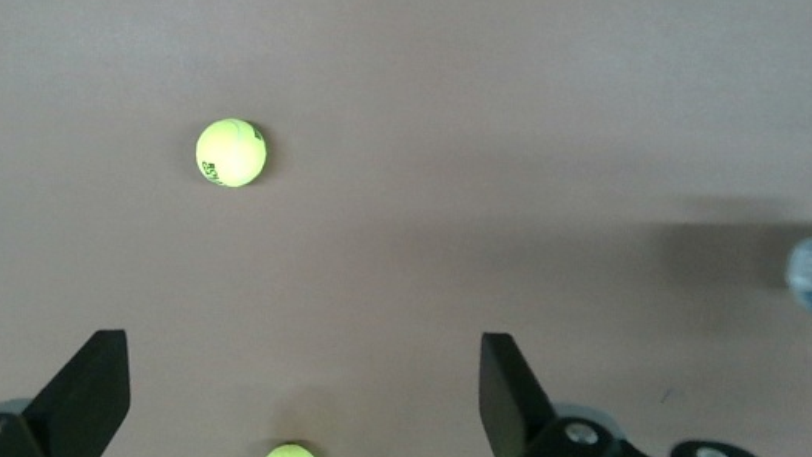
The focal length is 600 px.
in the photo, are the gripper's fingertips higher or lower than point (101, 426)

higher

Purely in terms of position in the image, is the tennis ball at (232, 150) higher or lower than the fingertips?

higher

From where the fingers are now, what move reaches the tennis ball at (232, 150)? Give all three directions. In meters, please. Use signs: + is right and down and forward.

(-0.095, -0.017, 0.412)

